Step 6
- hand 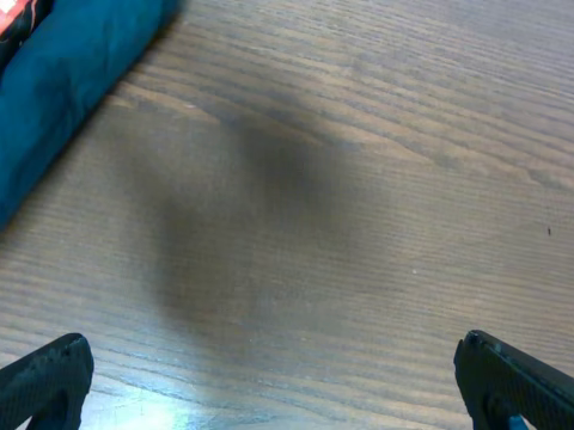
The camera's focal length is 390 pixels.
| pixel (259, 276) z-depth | 24.8 cm |
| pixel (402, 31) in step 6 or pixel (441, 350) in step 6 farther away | pixel (402, 31) in step 6 |
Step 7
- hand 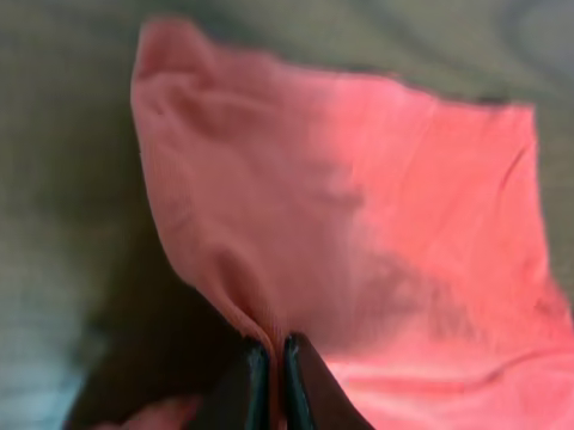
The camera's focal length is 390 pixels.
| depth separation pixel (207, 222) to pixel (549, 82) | 7.5 cm |
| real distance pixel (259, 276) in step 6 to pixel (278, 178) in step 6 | 6.8 cm |
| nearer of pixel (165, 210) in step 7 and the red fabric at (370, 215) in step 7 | pixel (165, 210) in step 7 |
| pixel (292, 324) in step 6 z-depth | 24.4 cm |
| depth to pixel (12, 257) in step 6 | 22.4 cm |
